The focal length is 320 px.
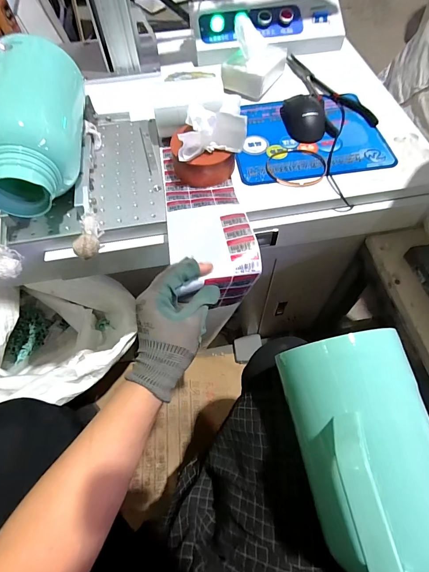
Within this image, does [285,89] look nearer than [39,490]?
No

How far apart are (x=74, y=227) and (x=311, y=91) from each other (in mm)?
508

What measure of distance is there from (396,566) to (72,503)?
0.862ft

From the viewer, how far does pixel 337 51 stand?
66.6 cm

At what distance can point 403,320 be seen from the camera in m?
0.519

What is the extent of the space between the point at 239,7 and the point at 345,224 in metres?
0.538

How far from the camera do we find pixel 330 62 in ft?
2.122

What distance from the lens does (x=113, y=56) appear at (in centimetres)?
61.7

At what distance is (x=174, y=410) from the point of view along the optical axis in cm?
86.2

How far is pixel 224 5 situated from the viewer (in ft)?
2.136

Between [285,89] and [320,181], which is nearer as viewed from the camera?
[320,181]

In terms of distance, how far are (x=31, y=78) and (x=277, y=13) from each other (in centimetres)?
52.3

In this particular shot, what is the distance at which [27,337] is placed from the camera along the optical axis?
41.36 inches

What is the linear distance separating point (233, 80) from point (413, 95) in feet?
1.623

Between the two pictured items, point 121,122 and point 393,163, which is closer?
point 393,163

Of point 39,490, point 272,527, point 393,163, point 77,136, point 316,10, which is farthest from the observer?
point 316,10

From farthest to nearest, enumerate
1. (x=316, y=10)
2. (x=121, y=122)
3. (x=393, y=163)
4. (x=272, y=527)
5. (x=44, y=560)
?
(x=316, y=10), (x=121, y=122), (x=393, y=163), (x=272, y=527), (x=44, y=560)

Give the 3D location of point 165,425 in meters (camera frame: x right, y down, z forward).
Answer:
(-0.132, 0.372, 0.850)

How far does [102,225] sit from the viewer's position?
1.486 feet

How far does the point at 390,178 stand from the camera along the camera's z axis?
0.501 metres

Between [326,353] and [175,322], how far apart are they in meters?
0.164

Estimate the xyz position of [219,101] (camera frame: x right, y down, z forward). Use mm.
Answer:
(8, -288, 487)

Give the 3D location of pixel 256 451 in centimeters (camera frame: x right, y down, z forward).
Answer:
(5.4, 21.2, 41.0)
